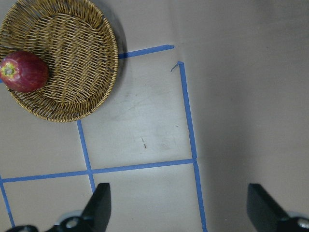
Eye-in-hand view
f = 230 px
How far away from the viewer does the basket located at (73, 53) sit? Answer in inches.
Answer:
18.1 in
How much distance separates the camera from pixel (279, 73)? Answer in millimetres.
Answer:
419 mm
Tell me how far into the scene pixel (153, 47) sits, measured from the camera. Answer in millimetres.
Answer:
439 mm
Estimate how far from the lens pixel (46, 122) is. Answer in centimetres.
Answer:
50.2 cm
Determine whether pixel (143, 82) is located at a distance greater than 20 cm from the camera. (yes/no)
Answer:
yes
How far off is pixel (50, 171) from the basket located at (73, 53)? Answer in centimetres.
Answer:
27.6 cm
